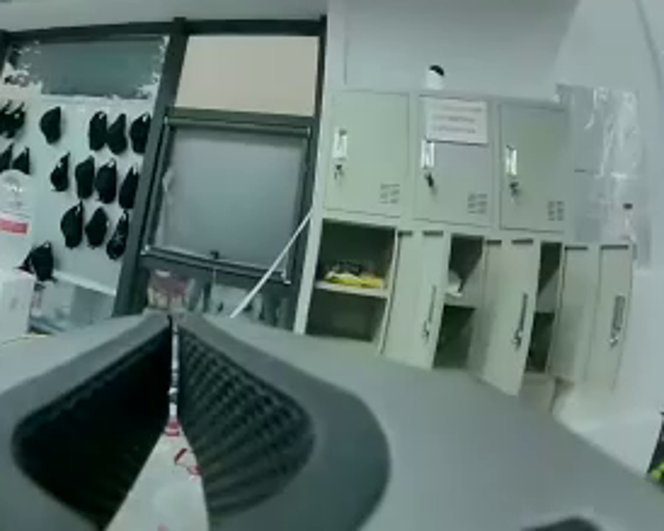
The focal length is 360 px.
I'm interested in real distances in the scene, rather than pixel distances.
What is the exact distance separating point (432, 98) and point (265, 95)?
1096 mm

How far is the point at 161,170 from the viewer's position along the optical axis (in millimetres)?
1909

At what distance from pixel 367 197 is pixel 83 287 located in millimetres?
1848

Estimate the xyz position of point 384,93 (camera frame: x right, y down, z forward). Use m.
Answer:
(0.214, -0.578, 1.258)

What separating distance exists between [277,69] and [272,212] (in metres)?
0.859

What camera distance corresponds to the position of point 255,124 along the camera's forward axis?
192.4cm

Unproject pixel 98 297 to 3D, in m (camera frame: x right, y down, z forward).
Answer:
(-1.397, 0.286, 2.048)

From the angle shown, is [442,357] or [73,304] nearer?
[442,357]

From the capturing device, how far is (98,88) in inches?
74.19

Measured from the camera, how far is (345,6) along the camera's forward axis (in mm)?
1670

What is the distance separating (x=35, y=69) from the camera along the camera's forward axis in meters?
1.830

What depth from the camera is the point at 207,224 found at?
199.6 centimetres

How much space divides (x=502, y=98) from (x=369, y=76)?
2.257 ft

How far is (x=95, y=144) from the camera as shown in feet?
6.208

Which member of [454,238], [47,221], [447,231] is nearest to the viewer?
[447,231]

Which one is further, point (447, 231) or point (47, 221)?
point (47, 221)

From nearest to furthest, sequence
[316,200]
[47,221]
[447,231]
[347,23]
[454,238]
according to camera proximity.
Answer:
[447,231] < [316,200] < [454,238] < [347,23] < [47,221]

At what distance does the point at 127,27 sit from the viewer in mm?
1838

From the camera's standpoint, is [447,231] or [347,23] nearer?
[447,231]

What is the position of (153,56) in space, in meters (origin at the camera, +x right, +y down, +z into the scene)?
(-1.077, -1.309, 1.892)

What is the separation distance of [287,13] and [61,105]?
66.90 inches

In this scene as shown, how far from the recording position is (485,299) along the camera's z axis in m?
1.350

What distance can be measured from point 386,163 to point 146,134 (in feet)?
4.803
